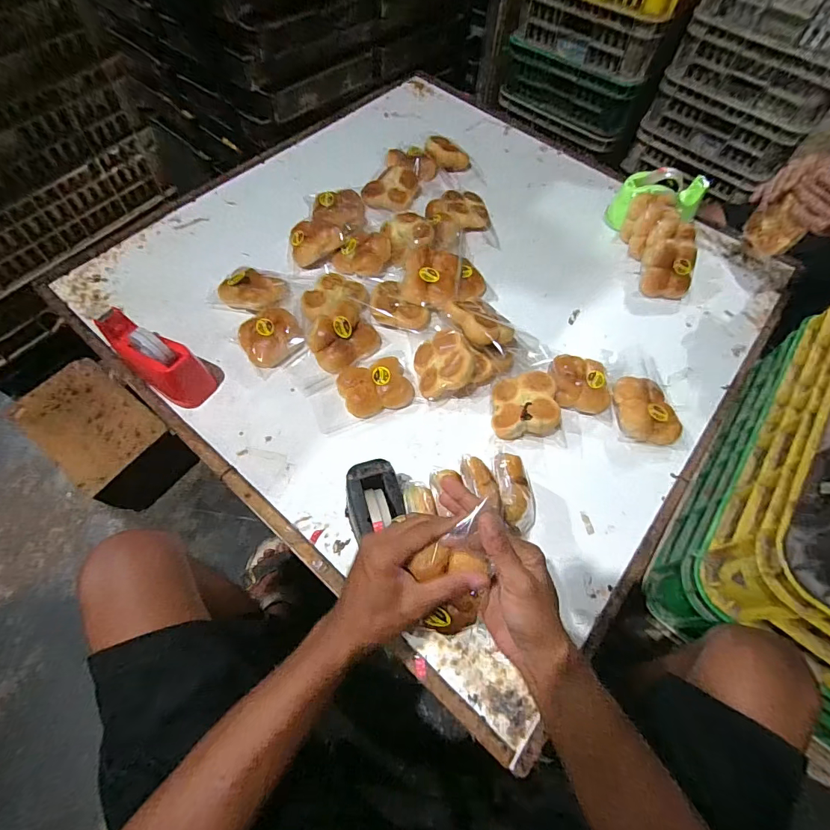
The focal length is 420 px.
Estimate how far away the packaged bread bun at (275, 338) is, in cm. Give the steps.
Edges: (245, 353), (297, 320)
True span ≈ 11.6 cm
Span in pixels = sqrt((297 - 245)^2 + (353 - 320)^2) = 62 px
Distance = focal length * true span / span in pixels = 420 * 11.6 / 62 = 78.6 cm
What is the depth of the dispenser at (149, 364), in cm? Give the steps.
Edges: (98, 317), (210, 397)
True span ≈ 24.0 cm
Span in pixels = sqrt((210 - 98)^2 + (397 - 317)^2) = 138 px
Distance = focal length * true span / span in pixels = 420 * 24.0 / 138 = 73.0 cm
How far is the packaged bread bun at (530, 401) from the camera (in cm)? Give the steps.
Edges: (491, 408), (560, 408)
True span ≈ 12.2 cm
Span in pixels = 560 - 491 = 69 px
Distance = focal length * true span / span in pixels = 420 * 12.2 / 69 = 74.3 cm
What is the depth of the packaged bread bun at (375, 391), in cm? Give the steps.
Edges: (342, 398), (409, 378)
True span ≈ 12.5 cm
Span in pixels = sqrt((409 - 342)^2 + (398 - 378)^2) = 70 px
Distance = focal length * true span / span in pixels = 420 * 12.5 / 70 = 75.0 cm
